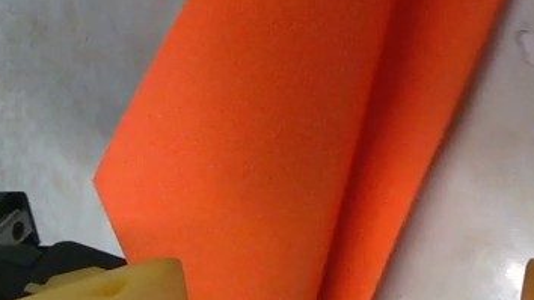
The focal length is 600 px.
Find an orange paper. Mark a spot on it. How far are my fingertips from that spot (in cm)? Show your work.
Where the fingertips would meet: pixel (355, 289), depth ≈ 9.3 cm
Orange paper: pixel (276, 142), depth ≈ 12.3 cm
Forward = object depth − fingertip depth = 12.3 − 9.3 = 3.0 cm
Right of the fingertips ≈ -1.6 cm
Down from the fingertips ≈ -1.9 cm
Distance = √(forward² + right² + down²) = √(3.0² + (-1.6)² + (-1.9)²) = 3.9 cm
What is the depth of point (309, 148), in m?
0.126
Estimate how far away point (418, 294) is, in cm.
15.2
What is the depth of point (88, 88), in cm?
33.2
